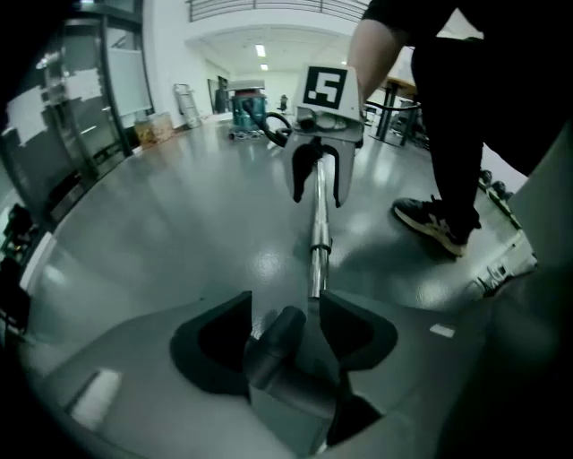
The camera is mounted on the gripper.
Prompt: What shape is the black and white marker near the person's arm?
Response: Roughly square

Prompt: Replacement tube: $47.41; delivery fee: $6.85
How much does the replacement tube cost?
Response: $47.41

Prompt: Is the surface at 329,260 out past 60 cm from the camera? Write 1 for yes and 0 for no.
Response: 0

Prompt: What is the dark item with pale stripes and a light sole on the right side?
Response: It is a shoe worn by the person.

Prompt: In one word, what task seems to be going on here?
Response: Vacuuming

